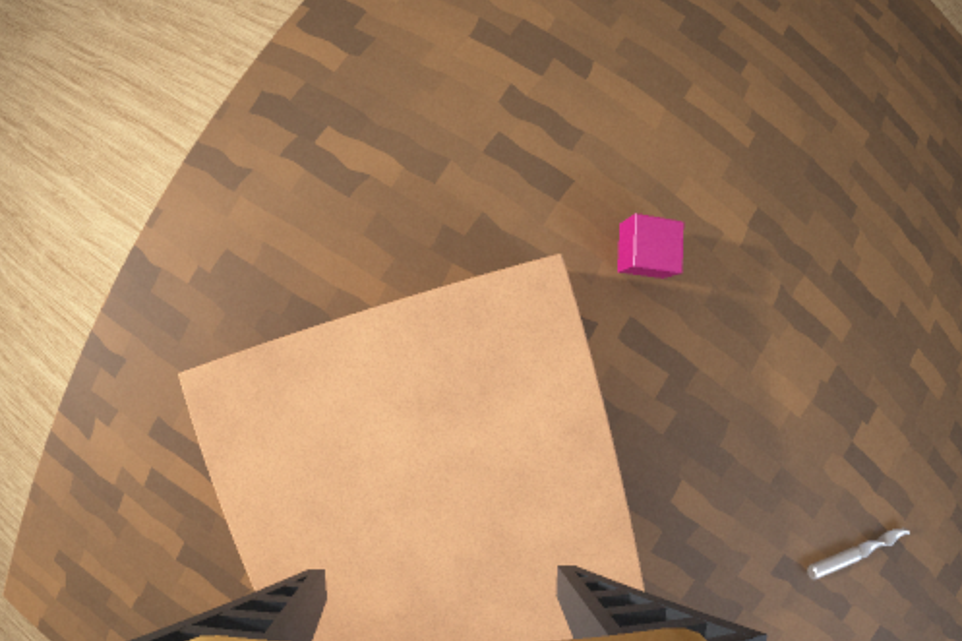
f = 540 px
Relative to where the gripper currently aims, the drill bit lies 262 mm to the right and 64 mm down.
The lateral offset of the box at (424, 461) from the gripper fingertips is 6 mm to the left.
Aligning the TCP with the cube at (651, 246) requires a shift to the right.
